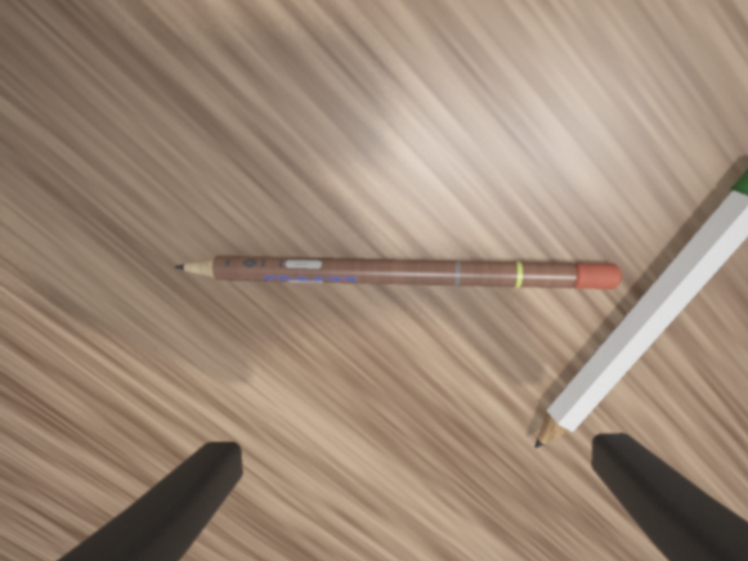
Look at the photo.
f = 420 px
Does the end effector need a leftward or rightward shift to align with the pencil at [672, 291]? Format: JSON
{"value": "right"}

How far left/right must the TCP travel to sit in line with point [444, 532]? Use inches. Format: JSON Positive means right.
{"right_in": 0.4}

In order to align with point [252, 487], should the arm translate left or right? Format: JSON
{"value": "left"}

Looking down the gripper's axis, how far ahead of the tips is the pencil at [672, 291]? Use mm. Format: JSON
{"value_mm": 18}

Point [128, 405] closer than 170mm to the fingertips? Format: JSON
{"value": true}

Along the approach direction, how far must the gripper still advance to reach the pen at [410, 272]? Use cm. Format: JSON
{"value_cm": 2.2}

